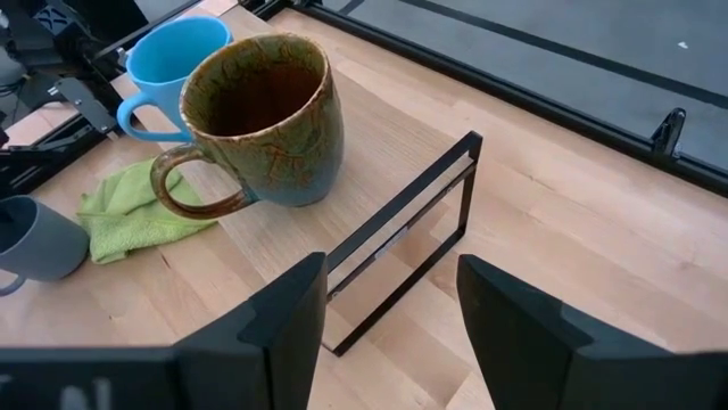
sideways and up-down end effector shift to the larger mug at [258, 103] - 9.3 centimetres to the left, then 2.9 centimetres up
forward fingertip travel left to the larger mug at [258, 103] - 19.9 centimetres
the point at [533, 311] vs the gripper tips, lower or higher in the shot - lower
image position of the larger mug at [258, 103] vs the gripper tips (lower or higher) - higher
